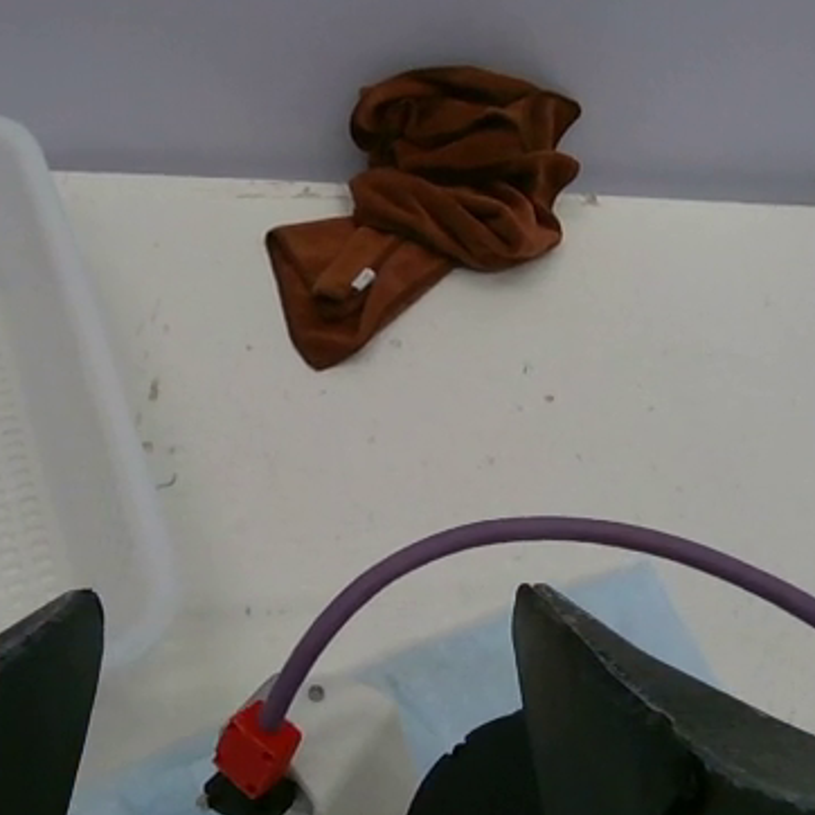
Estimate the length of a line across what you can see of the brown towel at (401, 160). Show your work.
Real span ≈ 13.7 cm
Endpoints: (365, 91), (457, 264)
Span in pixels = √((457 − 365)² + (264 − 91)²) = 196 px
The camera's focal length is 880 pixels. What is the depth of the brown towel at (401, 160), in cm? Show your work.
Depth = focal length × real span ÷ span in pixels = 880 × 13.7 ÷ 196 = 61.5 cm
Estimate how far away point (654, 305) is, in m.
0.65
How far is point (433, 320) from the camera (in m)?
0.60
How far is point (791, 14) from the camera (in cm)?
62.2
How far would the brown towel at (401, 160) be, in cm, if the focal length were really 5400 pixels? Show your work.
Depth = focal length × real span ÷ span in pixels = 5400 × 13.7 ÷ 196 = 377.4 cm
